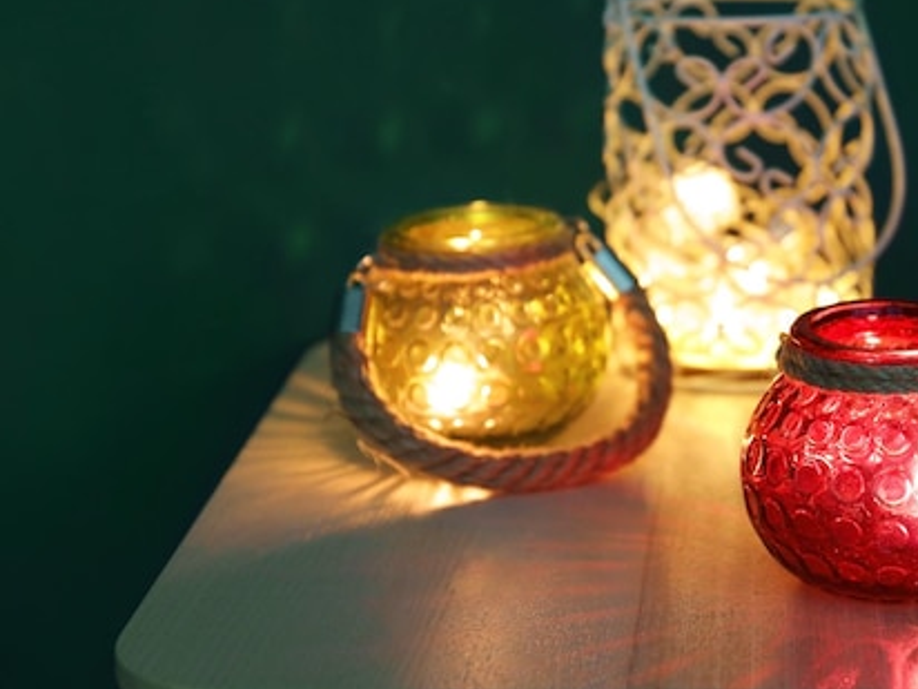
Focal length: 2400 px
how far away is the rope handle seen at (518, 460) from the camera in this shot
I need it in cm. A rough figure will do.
approx. 84 centimetres

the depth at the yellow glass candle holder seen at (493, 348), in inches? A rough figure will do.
approx. 34 inches

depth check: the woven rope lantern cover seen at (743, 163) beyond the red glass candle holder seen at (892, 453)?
yes

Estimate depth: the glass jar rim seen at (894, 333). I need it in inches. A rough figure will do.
approx. 31 inches

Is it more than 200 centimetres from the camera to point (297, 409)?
no

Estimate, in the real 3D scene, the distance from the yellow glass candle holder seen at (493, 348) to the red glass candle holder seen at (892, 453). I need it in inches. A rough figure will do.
approx. 7 inches

